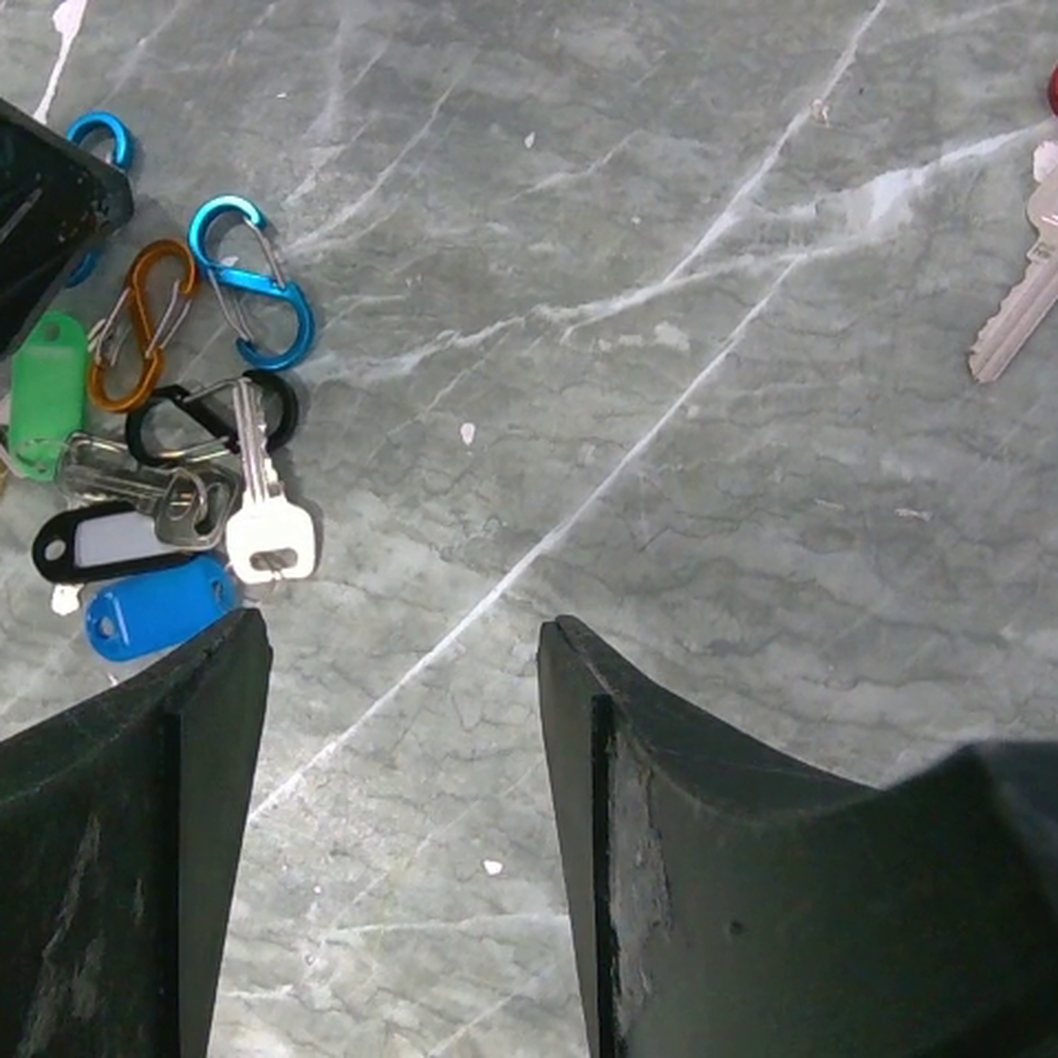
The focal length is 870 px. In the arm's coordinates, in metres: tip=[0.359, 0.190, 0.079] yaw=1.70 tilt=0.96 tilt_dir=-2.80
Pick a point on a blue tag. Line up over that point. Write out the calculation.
Blue tag: at (162, 611)
Going straight down, the gripper lands at: (504, 604)
Gap right in the image ~ -0.093 m
Gap up in the image ~ -0.003 m
Image right, in the arm's axes = (cos(yaw), sin(yaw)) = (cos(1.70), sin(1.70)) = (-0.129, 0.992)
Image up, in the arm's axes = (-sin(yaw), cos(yaw)) = (-0.992, -0.129)
Move = gap right * image right + gap up * image up = -0.093 * (-0.129, 0.992) + (-0.003) * (-0.992, -0.129) = (0.015, -0.092) m
New position = tip + move = (0.359, 0.190) + (0.015, -0.092) = (0.374, 0.098) m
Distance to move = sqrt(0.015**2 + (-0.092)**2) = 0.093 m
Lined up already (within 0.02 m)? 0.093 >= 0.02, so no
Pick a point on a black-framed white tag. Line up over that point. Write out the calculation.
Black-framed white tag: at (111, 541)
Going straight down, the gripper lands at: (504, 604)
Gap right in the image ~ -0.107 m
Gap up in the image ~ 0.016 m
Image right, in the arm's axes = (cos(yaw), sin(yaw)) = (cos(1.70), sin(1.70)) = (-0.129, 0.992)
Image up, in the arm's axes = (-sin(yaw), cos(yaw)) = (-0.992, -0.129)
Move = gap right * image right + gap up * image up = -0.107 * (-0.129, 0.992) + 0.016 * (-0.992, -0.129) = (-0.002, -0.108) m
New position = tip + move = (0.359, 0.190) + (-0.002, -0.108) = (0.357, 0.082) m
Distance to move = sqrt((-0.002)**2 + (-0.108)**2) = 0.108 m
Lined up already (within 0.02 m)? 0.108 >= 0.02, so no
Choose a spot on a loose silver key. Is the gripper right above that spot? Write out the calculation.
Loose silver key: at (1026, 298)
Going straight down, the gripper lands at: (504, 604)
Gap right in the image ~ 0.115 m
Gap up in the image ~ 0.068 m
Image right, in the arm's axes = (cos(yaw), sin(yaw)) = (cos(1.70), sin(1.70)) = (-0.129, 0.992)
Image up, in the arm's axes = (-sin(yaw), cos(yaw)) = (-0.992, -0.129)
Move = gap right * image right + gap up * image up = 0.115 * (-0.129, 0.992) + 0.068 * (-0.992, -0.129) = (-0.082, 0.105) m
New position = tip + move = (0.359, 0.190) + (-0.082, 0.105) = (0.277, 0.295) m
Distance to move = sqrt((-0.082)**2 + 0.105**2) = 0.133 m
Lined up (within 0.02 m)? 0.133 >= 0.02, so no
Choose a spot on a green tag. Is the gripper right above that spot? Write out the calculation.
Green tag: at (49, 386)
Going straight down, the gripper lands at: (504, 604)
Gap right in the image ~ -0.131 m
Gap up in the image ~ 0.060 m
Image right, in the arm's axes = (cos(yaw), sin(yaw)) = (cos(1.70), sin(1.70)) = (-0.129, 0.992)
Image up, in the arm's axes = (-sin(yaw), cos(yaw)) = (-0.992, -0.129)
Move = gap right * image right + gap up * image up = -0.131 * (-0.129, 0.992) + 0.060 * (-0.992, -0.129) = (-0.043, -0.138) m
New position = tip + move = (0.359, 0.190) + (-0.043, -0.138) = (0.316, 0.052) m
Distance to move = sqrt((-0.043)**2 + (-0.138)**2) = 0.145 m
Lined up (within 0.02 m)? 0.145 >= 0.02, so no
